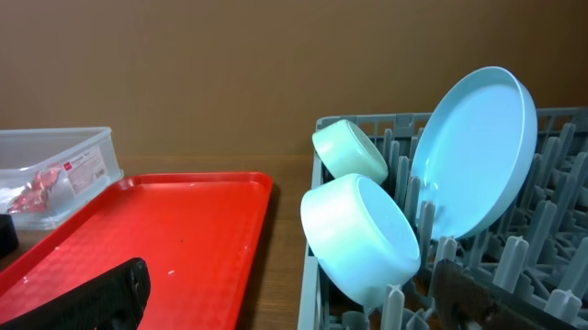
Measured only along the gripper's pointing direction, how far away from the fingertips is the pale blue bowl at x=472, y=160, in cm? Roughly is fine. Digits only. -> 22
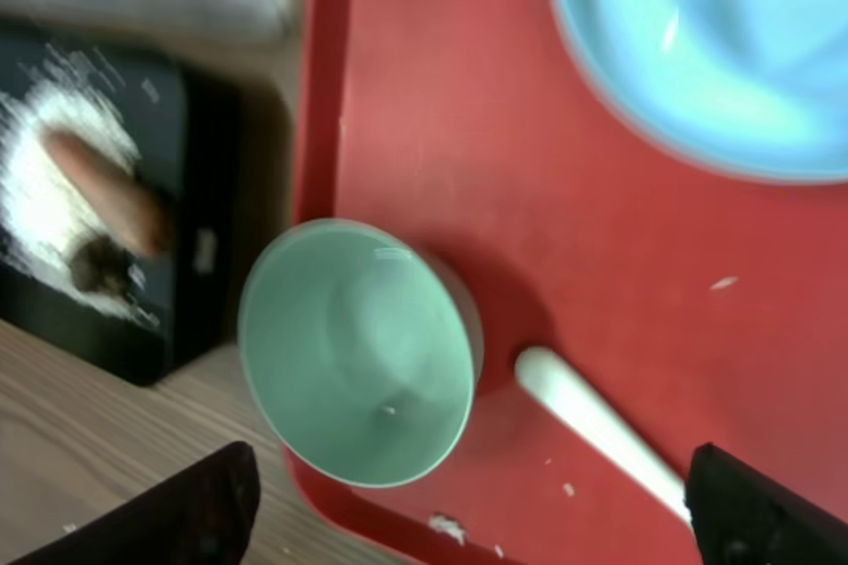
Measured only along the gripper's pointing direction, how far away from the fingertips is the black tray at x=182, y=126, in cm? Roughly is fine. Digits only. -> 18
